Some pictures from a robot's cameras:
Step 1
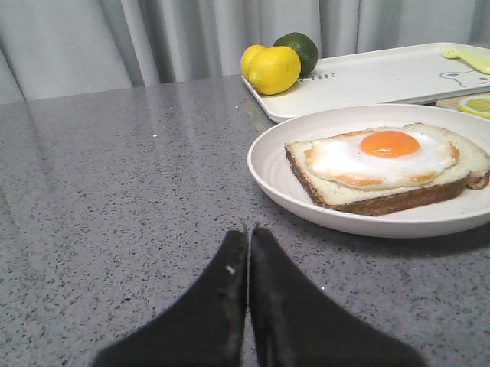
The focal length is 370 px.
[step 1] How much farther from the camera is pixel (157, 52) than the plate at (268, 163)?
The additional distance from the camera to pixel (157, 52), beyond the plate at (268, 163), is 0.38 m.
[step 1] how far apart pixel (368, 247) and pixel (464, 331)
Straight-line distance, pixel (368, 247) to pixel (464, 331): 0.07 m.
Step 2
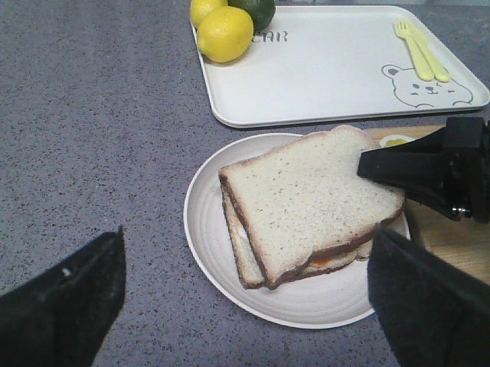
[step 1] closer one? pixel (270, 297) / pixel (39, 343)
Of the two, pixel (270, 297) and pixel (39, 343), the one nearest the camera is pixel (270, 297).
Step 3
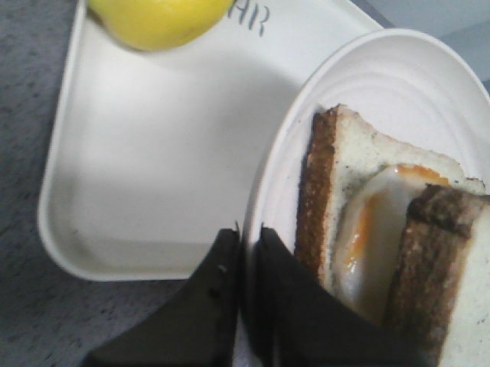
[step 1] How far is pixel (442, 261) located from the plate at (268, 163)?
Pixel (442, 261) and the plate at (268, 163) sit about 0.15 m from each other.
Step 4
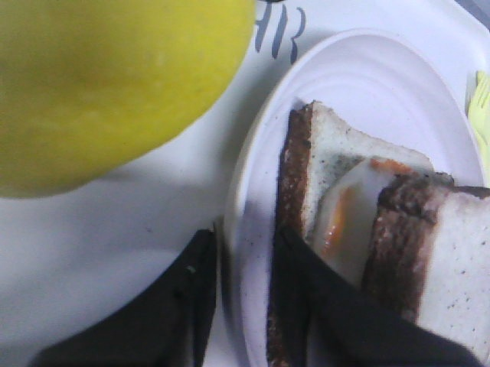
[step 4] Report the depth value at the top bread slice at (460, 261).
The distance from the camera to the top bread slice at (460, 261) is 0.14 m.
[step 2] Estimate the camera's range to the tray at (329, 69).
The distance between the lens and the tray at (329, 69) is 0.53 m.
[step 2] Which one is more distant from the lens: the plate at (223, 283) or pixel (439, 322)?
Depth comparison of the plate at (223, 283) and pixel (439, 322): the farther is the plate at (223, 283).
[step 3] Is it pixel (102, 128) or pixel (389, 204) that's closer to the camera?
Pixel (102, 128) and pixel (389, 204) differ in depth, and the closer of them is pixel (389, 204).
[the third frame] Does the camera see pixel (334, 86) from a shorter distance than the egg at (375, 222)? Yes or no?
no
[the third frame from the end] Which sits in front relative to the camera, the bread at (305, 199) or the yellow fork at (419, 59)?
Comparing how far the bread at (305, 199) and the yellow fork at (419, 59) are from the camera, the nearer is the bread.
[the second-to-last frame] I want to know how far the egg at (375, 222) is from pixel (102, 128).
The actual distance between the egg at (375, 222) and pixel (102, 128) is close to 0.15 m.
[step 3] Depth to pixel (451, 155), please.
The image puts pixel (451, 155) at a depth of 0.22 m.
